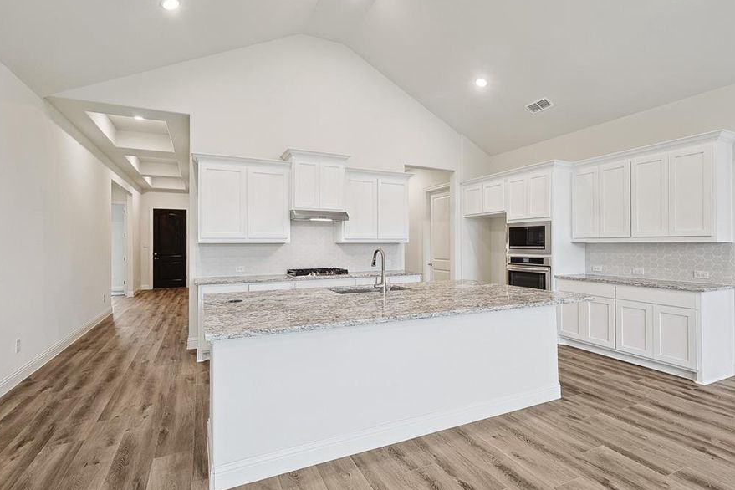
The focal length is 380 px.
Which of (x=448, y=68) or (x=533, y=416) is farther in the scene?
(x=448, y=68)

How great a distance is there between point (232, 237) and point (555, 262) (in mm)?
3876

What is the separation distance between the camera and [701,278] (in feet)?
12.3

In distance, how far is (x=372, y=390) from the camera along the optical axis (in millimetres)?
2303

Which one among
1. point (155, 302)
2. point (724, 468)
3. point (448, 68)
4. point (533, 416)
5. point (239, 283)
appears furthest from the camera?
point (155, 302)

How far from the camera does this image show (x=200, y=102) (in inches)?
177

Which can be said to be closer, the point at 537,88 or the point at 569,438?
the point at 569,438

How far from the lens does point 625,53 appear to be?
3.70 meters

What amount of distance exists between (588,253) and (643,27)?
2.55 metres

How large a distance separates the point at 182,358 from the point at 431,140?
4594mm

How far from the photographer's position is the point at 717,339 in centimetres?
344

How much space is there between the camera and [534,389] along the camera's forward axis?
2.92 metres

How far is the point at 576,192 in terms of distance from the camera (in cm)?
466

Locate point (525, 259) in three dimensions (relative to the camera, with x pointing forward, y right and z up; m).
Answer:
(4.96, 2.08, -0.19)

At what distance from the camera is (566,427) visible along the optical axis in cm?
255

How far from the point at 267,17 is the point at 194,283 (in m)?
3.08

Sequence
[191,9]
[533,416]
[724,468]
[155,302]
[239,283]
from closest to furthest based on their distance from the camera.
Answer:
[724,468], [533,416], [191,9], [239,283], [155,302]

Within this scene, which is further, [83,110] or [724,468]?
[83,110]

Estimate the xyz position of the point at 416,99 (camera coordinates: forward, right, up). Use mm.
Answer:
(5826, 766, 2271)

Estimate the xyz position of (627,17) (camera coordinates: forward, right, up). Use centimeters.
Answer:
(337, 234, 204)

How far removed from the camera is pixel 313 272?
476cm

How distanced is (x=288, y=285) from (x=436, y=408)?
2.31 meters

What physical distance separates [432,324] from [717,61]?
364 centimetres
